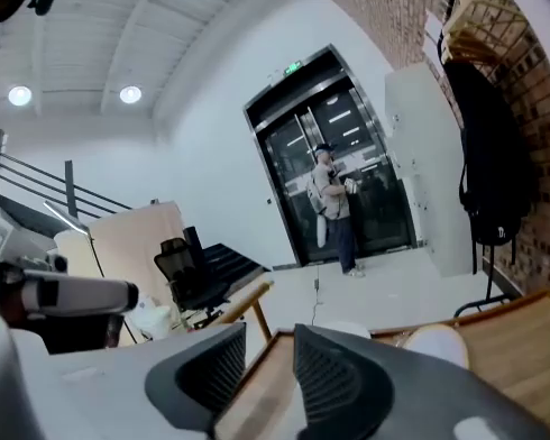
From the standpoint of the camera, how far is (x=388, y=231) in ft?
7.286

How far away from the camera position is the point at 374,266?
1990mm

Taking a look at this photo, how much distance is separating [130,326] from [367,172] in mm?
3855

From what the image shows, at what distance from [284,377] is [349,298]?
1585 mm

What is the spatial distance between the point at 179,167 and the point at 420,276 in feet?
17.784

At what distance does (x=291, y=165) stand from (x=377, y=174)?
1.421 meters

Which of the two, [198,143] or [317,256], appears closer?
[317,256]

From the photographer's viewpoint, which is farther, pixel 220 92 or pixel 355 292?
pixel 220 92

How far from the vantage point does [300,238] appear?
3.101 m

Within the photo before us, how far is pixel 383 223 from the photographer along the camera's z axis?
2261 millimetres

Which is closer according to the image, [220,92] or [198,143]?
[220,92]

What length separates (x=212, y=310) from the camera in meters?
1.632

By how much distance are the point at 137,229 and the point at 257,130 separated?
102.21 inches

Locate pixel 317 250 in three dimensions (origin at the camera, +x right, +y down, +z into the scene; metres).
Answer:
(0.757, 0.545, 2.948)

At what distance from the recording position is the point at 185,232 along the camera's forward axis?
2392 mm

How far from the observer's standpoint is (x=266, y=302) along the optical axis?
7.030 feet

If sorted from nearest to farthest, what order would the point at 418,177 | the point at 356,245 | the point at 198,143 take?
the point at 418,177 < the point at 356,245 < the point at 198,143

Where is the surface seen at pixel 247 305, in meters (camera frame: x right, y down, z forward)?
(-0.059, 0.183, 0.331)

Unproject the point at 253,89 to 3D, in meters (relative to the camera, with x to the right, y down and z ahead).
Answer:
(-0.394, -2.470, 2.821)

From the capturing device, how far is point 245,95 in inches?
115.30

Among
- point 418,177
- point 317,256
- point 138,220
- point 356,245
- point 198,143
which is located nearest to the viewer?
point 418,177

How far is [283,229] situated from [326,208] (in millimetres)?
1228

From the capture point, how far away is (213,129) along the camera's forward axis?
3.467m
